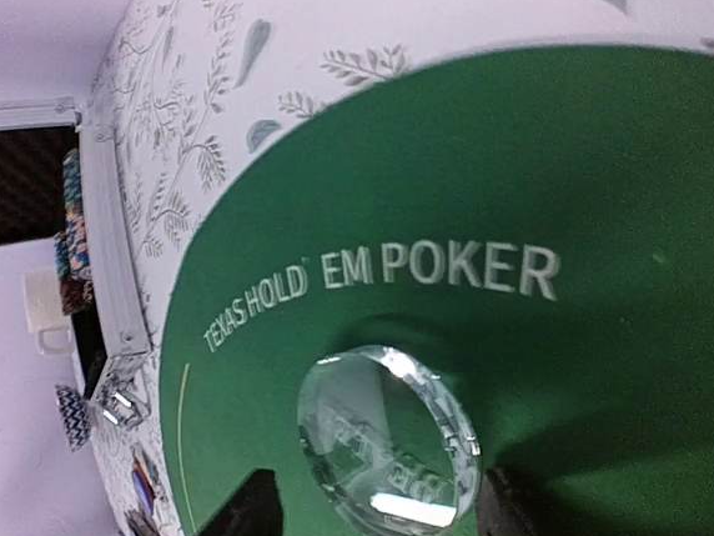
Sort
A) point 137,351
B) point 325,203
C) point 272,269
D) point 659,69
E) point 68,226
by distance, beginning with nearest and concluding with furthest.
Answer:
point 659,69 → point 325,203 → point 272,269 → point 137,351 → point 68,226

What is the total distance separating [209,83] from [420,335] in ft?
0.52

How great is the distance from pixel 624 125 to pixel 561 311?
0.04 metres

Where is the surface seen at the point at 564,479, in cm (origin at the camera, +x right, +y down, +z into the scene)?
(4.5, 4.7, 7.8)

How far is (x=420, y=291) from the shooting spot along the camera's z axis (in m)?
0.10

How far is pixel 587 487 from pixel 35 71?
0.57m

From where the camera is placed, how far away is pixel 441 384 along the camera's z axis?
9.8 centimetres

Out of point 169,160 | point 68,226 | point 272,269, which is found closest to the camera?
point 272,269

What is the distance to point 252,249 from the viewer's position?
0.16 metres

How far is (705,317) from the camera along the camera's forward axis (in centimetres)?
5.8

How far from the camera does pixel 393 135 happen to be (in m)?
0.11

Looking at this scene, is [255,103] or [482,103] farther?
[255,103]

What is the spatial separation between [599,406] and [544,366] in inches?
0.58

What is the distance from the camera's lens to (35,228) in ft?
1.31

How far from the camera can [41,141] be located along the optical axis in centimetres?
29.4

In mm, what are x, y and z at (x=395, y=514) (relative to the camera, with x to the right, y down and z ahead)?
(10, 68, 104)

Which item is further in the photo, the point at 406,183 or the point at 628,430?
the point at 406,183

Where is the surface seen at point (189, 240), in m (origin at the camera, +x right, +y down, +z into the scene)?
(-0.086, -0.014, 0.206)

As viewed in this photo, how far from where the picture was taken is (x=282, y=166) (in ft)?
0.46

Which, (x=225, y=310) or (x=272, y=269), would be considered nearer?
(x=272, y=269)

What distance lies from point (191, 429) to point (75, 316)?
28.2 cm

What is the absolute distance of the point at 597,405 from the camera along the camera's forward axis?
73mm

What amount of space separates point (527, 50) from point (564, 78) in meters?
0.01
